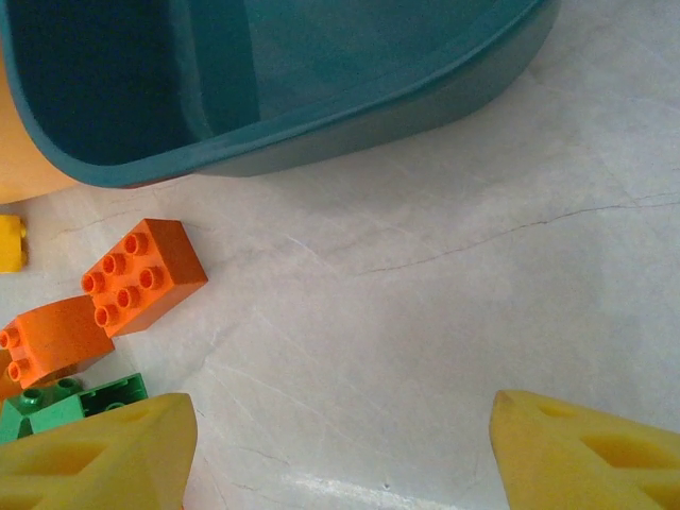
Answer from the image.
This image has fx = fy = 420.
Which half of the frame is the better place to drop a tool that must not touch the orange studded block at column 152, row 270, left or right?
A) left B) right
B) right
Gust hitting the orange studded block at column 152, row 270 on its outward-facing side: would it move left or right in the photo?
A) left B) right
B) right
